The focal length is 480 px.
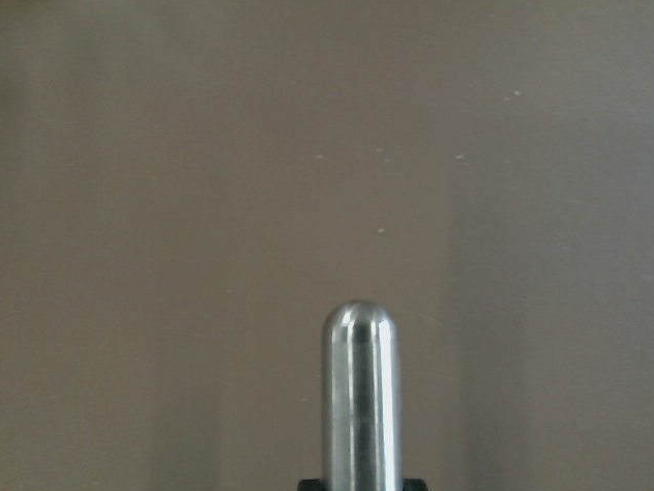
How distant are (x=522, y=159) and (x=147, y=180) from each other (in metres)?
0.203

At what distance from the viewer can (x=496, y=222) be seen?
0.861ft

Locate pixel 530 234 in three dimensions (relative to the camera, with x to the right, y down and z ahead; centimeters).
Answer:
(11.1, -0.6, 26.3)

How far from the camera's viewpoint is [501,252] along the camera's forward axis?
0.261 m

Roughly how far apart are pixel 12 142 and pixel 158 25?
0.098m

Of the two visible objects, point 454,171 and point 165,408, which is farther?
point 454,171

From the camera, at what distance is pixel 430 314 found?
0.256m

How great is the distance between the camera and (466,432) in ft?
0.825

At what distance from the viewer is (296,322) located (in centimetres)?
25.1

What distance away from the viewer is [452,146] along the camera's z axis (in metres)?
0.264

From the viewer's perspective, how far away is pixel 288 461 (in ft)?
0.802

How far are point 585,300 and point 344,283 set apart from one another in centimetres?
13.2

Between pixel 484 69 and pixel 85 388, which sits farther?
pixel 484 69

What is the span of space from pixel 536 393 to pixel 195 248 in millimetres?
196

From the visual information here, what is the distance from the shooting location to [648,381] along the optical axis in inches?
10.22

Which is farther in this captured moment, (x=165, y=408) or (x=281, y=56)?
(x=281, y=56)

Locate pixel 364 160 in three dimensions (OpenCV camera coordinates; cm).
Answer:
(2.0, -4.6, 26.1)

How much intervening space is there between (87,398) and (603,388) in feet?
0.887

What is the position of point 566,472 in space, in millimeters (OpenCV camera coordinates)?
(127, 120, 253)

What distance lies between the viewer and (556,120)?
269 mm

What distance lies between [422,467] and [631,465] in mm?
114
